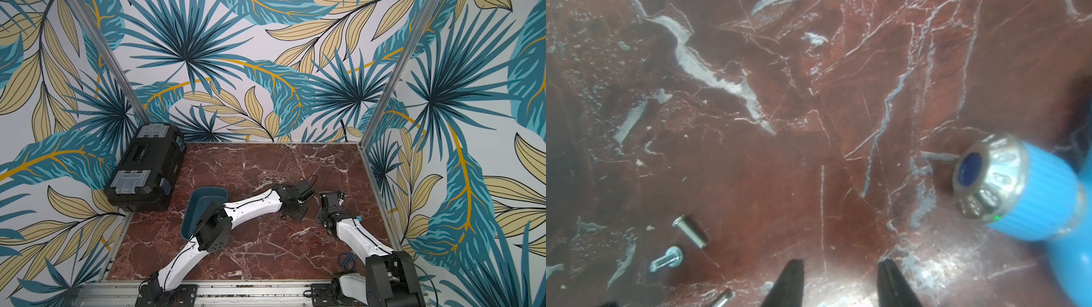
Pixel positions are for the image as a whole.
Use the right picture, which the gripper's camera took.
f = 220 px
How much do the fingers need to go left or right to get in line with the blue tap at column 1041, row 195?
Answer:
2.9 inches right.
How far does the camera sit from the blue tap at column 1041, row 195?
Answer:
3.2 inches.
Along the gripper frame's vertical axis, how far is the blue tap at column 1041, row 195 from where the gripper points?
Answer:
1.4 inches up.
